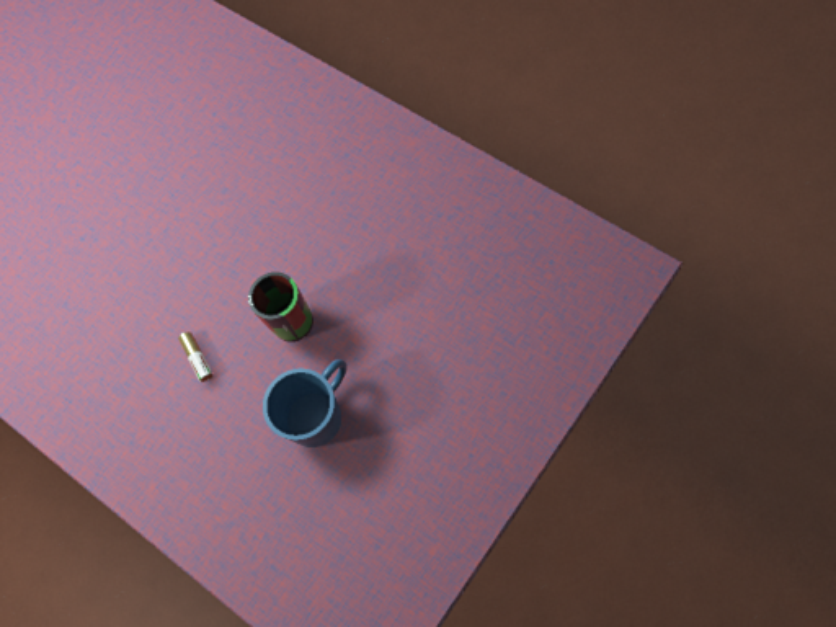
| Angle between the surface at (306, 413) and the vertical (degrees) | 90 |
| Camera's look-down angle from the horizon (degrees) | 68 |
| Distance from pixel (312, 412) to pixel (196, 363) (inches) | 6.3 |
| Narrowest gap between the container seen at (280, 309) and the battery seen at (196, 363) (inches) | 3.5 |
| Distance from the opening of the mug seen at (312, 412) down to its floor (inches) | 2.7 |
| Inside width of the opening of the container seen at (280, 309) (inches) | 2.0 |
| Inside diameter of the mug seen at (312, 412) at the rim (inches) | 2.9 |
